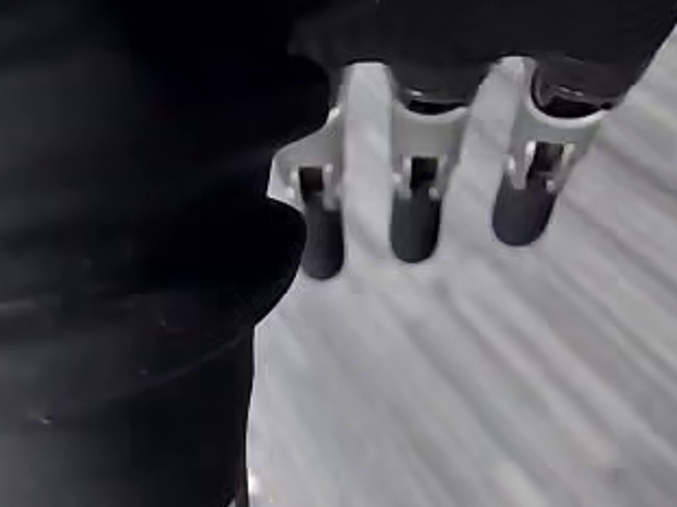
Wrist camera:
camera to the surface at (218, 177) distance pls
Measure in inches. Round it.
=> about 2 in
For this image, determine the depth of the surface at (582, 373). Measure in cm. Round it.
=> about 85 cm
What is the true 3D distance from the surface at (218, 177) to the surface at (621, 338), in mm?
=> about 842 mm
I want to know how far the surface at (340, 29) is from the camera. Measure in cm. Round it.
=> about 7 cm
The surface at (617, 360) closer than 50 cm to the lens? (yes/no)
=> no
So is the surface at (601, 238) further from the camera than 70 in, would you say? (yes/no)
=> no
